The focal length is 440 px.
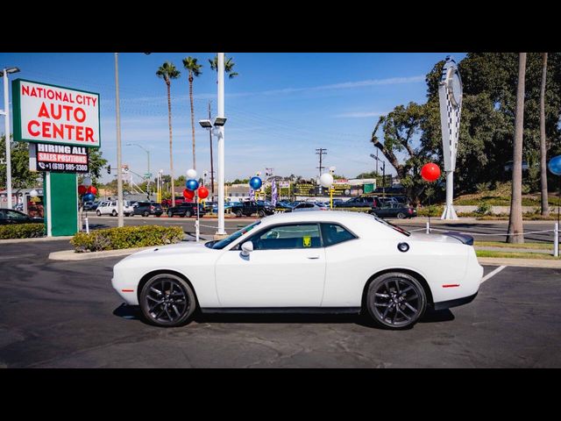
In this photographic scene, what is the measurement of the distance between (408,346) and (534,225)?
24524mm

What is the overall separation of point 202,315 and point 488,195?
43.5m

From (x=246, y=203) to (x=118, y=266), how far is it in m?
34.4

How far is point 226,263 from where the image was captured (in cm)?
566

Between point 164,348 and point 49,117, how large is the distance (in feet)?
62.2

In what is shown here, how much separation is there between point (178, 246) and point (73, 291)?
324 centimetres

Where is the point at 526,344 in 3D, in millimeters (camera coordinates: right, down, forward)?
(2855, 1552, 5109)

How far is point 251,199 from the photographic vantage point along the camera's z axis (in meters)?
44.8

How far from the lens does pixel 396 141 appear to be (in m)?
42.5

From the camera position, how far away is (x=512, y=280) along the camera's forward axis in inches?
357

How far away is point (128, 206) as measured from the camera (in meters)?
45.3

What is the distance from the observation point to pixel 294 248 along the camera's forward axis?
5.69 m

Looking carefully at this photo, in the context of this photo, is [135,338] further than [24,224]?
No

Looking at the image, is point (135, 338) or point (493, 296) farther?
point (493, 296)

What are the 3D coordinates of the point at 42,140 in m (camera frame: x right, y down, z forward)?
(-10.95, -3.21, 20.23)

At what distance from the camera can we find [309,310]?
5.63 meters

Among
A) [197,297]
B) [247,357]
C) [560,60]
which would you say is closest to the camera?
[247,357]

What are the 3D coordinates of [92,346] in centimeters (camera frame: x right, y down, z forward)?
(-221, 160, 518)

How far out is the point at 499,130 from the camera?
41719 millimetres

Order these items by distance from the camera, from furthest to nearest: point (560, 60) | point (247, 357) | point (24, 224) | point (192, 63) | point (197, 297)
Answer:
1. point (192, 63)
2. point (560, 60)
3. point (24, 224)
4. point (197, 297)
5. point (247, 357)

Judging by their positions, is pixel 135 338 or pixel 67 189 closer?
pixel 135 338

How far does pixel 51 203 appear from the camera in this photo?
832 inches

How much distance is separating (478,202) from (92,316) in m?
36.4
